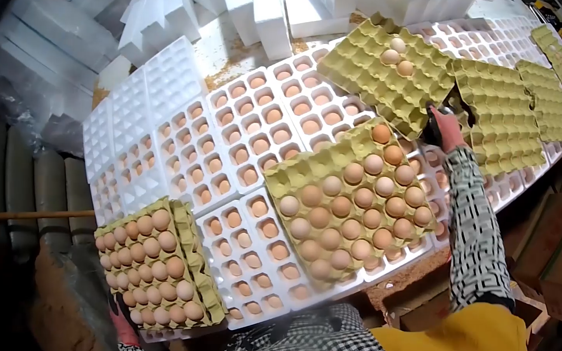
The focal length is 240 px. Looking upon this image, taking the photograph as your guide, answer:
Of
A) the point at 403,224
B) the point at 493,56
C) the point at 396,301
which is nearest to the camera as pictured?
the point at 403,224

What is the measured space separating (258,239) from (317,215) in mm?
150

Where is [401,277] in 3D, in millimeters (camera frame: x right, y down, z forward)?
(666, 579, 1130)

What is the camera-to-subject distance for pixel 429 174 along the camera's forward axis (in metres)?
0.482

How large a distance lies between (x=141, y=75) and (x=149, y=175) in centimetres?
35.8

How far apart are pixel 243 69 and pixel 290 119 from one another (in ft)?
0.871

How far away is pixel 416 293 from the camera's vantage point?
110.6cm

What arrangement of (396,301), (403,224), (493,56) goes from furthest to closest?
1. (396,301)
2. (493,56)
3. (403,224)

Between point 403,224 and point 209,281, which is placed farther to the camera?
point 209,281

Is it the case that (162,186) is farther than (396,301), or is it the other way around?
(396,301)

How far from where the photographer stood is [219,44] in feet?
2.317

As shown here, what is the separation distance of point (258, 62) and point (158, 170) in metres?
0.428

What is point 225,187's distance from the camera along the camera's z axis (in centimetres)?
58.0

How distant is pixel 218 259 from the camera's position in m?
0.537

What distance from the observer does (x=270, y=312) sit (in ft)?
1.635

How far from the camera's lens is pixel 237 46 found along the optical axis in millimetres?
690

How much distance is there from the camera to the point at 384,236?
1.458 feet

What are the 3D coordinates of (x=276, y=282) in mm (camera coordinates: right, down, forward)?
(-14, 242, 506)

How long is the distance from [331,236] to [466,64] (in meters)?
0.539

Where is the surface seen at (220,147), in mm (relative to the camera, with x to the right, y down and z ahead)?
(-148, -69, 567)

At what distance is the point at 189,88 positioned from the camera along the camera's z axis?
24.08 inches

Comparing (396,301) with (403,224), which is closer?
(403,224)

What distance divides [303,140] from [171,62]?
0.516m
